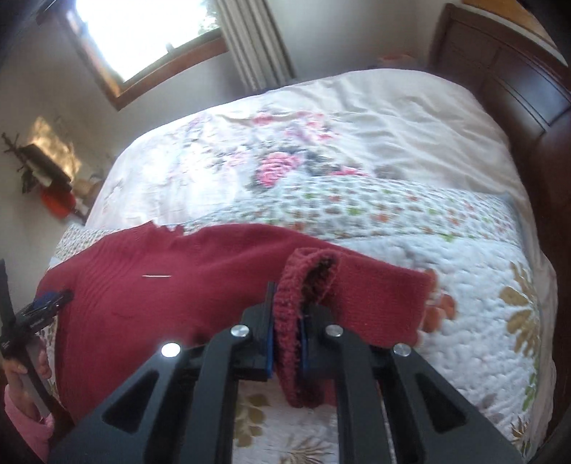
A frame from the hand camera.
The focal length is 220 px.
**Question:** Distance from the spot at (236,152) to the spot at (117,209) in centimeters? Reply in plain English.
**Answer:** 66.1 centimetres or so.

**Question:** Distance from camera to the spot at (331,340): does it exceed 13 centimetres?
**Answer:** No

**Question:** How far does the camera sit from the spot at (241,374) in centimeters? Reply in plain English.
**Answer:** Somewhere near 6.3 centimetres.

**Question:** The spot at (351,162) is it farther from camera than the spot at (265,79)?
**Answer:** No

